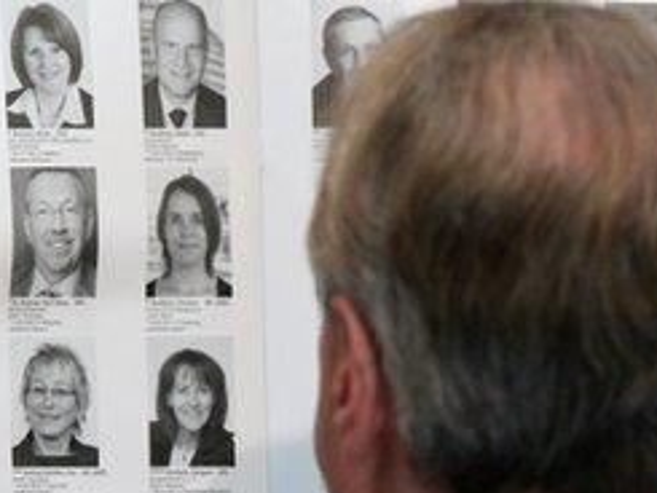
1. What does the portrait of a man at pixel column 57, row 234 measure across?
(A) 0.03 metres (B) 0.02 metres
(A) 0.03 metres
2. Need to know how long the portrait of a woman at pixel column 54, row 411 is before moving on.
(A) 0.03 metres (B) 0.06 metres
(B) 0.06 metres
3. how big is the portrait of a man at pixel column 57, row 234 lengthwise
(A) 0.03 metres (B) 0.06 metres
(B) 0.06 metres
